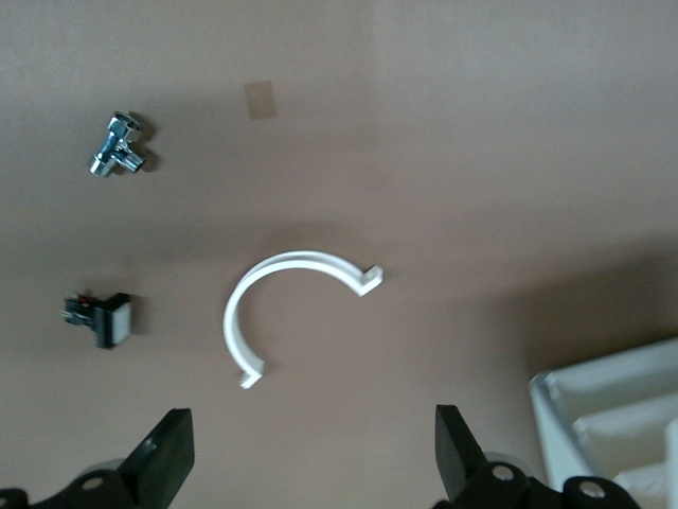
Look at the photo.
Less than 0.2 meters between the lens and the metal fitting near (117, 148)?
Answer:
No.
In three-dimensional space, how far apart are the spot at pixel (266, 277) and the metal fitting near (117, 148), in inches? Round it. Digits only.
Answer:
7
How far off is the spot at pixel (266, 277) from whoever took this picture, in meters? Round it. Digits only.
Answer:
0.42
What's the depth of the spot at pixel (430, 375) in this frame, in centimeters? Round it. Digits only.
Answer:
47
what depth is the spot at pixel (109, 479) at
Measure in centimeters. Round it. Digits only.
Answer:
11
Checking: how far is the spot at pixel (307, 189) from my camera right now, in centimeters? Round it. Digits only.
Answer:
38
